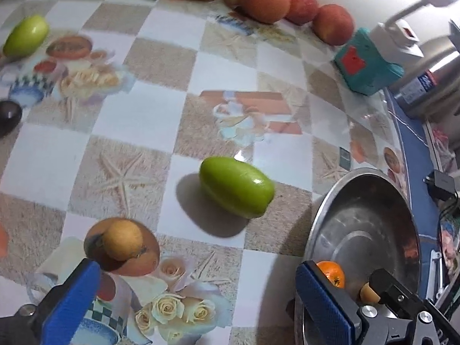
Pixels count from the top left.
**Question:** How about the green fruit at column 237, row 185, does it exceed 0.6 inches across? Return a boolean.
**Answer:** True

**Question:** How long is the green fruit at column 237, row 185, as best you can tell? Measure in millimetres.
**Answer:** 53 millimetres

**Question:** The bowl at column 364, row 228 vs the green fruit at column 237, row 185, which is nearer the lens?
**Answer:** The green fruit

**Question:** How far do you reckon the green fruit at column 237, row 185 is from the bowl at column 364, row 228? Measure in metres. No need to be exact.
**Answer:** 0.18 metres

